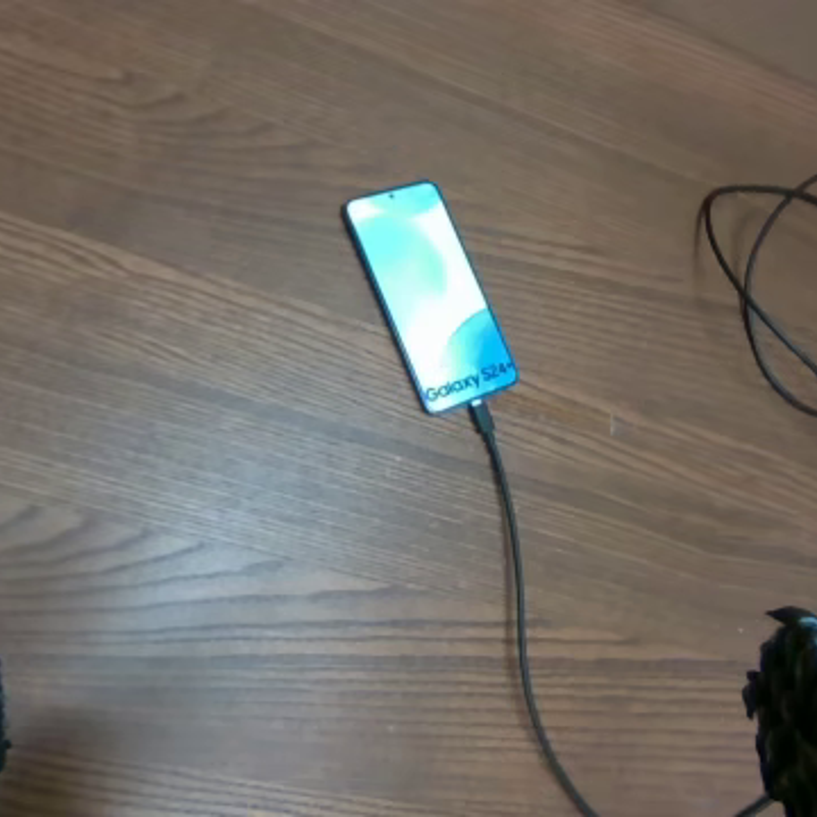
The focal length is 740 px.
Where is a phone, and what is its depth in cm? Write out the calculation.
Location: (398, 223)
Edge pixels: (387, 190), (474, 397)
Apparent size = √((474 − 387)² + (397 − 190)²) = 225 px
True size ≈ 15.5 cm
Depth = focal length × true size / apparent size = 740 × 15.5 / 225 = 51.0 cm
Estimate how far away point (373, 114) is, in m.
0.530
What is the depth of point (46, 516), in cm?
40.6
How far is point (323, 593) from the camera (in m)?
0.443
